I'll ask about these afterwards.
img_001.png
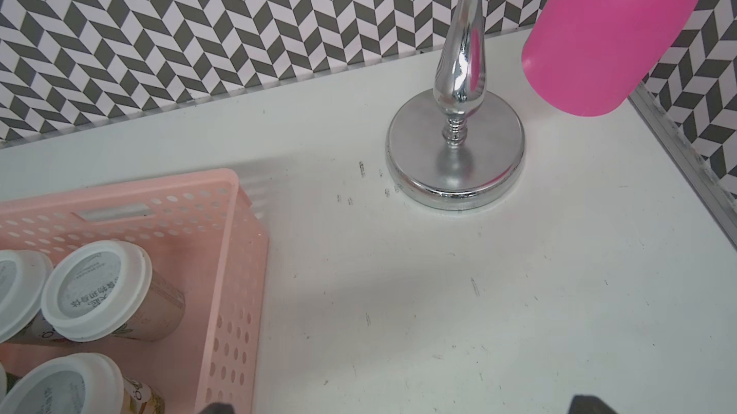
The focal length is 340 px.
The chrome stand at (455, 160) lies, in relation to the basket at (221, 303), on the right side of it in the image.
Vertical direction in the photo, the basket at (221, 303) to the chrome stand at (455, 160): up.
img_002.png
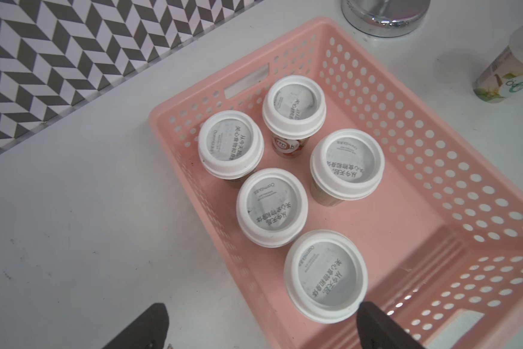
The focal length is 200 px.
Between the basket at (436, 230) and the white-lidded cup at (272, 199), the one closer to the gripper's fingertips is the white-lidded cup.
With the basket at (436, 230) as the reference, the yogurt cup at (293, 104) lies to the left in the picture.
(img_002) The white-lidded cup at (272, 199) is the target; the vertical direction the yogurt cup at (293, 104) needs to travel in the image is down.
